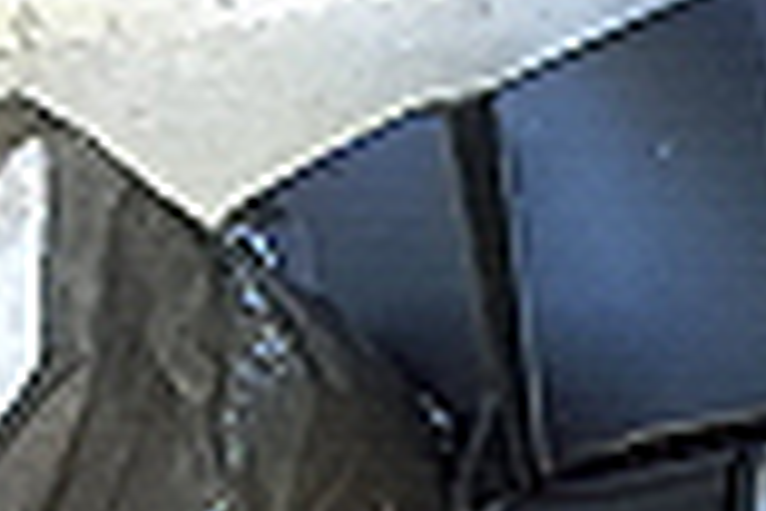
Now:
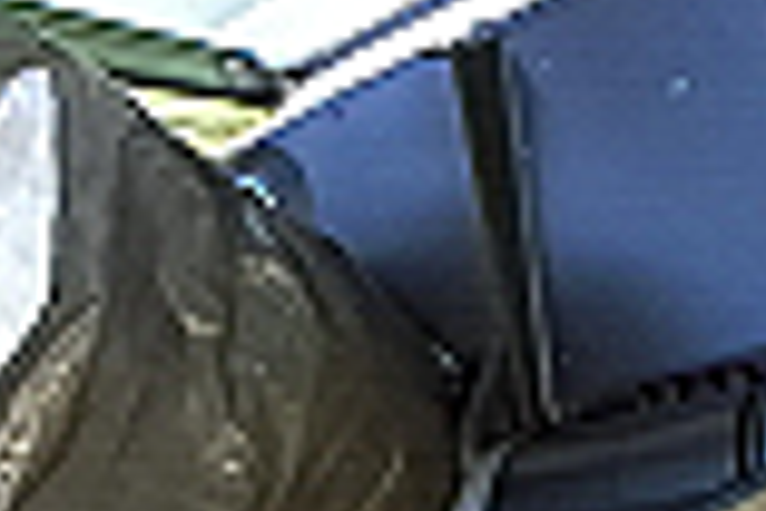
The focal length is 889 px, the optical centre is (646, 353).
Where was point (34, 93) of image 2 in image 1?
moved
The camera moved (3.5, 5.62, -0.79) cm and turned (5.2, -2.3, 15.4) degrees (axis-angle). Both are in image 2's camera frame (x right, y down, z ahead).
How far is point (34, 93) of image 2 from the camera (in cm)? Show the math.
In image 1: it moved, so can't triangulate
Estimated depth ≈ 30.7 cm
